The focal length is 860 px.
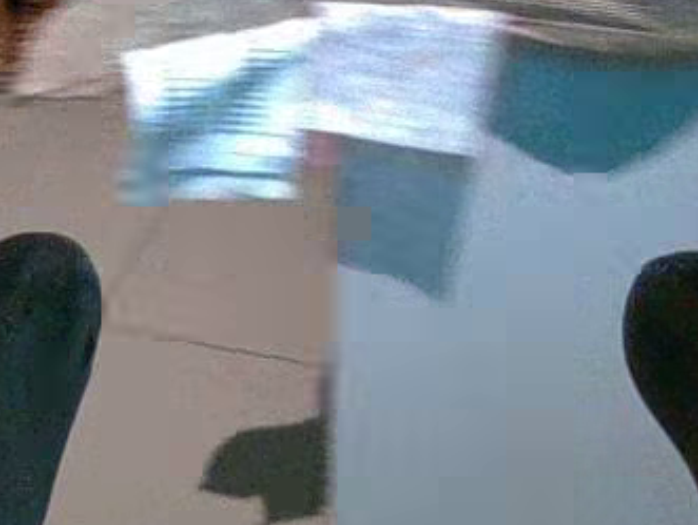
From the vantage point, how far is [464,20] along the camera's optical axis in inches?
13.59

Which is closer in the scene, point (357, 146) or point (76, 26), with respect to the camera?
point (76, 26)

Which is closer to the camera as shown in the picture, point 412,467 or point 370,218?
point 370,218

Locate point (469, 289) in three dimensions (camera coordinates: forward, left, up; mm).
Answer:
(473, -65, -15)

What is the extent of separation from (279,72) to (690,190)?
0.198 meters

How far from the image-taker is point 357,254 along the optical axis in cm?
47.2

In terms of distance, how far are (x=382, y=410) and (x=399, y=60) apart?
26.5cm

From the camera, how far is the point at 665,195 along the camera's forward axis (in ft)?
1.341

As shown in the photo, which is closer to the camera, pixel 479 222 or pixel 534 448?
pixel 479 222

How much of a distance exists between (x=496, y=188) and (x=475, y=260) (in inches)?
1.89

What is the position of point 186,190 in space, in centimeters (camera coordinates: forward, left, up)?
(38.2, 7.3, 3.2)

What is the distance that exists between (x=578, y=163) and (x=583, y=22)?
3.53 inches

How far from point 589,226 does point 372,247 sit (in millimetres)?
113

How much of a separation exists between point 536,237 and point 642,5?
0.142m

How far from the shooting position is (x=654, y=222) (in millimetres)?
419

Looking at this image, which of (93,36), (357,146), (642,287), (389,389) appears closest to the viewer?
(642,287)

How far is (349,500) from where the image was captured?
62.7 cm

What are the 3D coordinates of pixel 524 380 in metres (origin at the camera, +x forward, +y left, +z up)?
(0.509, -0.101, -0.068)

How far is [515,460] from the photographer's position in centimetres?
55.7

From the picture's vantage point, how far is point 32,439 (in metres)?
0.080

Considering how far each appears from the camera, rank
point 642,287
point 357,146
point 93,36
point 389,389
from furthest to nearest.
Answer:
1. point 389,389
2. point 357,146
3. point 93,36
4. point 642,287

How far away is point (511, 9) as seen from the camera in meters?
0.338

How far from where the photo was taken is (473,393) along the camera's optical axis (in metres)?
0.525
